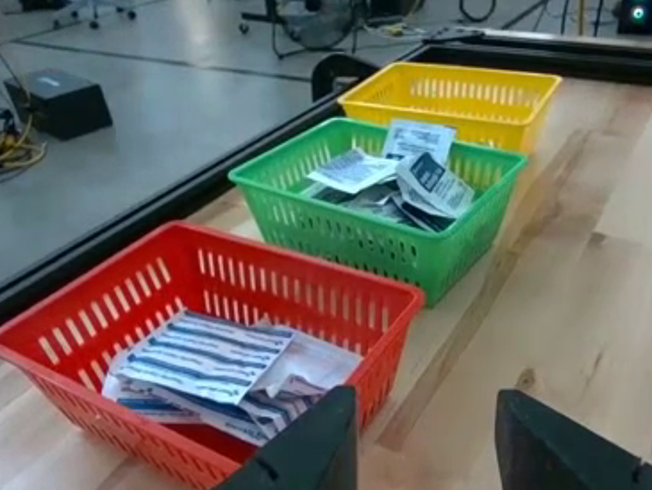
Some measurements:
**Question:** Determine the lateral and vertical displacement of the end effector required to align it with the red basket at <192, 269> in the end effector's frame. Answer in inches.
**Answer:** left 4.4 in; down 1.2 in

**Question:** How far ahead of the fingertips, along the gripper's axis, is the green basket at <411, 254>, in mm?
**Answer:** about 210 mm

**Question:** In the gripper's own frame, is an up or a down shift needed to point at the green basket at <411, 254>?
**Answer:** down

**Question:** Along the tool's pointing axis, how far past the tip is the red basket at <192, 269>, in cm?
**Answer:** about 20.4 cm

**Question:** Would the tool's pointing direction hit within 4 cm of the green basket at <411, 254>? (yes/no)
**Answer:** yes

